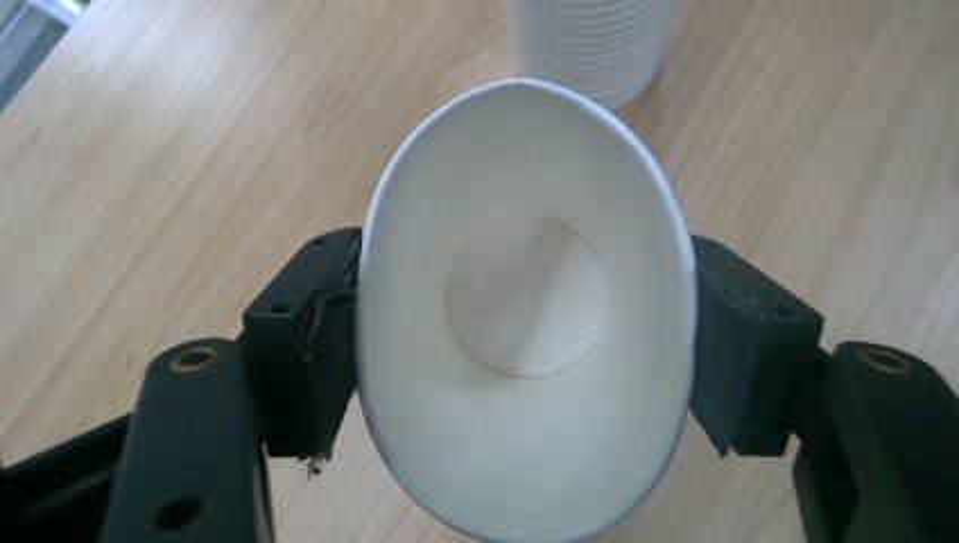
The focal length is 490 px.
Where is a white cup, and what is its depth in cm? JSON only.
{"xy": [591, 41], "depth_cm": 19.5}
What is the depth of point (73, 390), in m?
0.262
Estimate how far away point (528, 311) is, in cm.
13.5
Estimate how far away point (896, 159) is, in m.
0.213
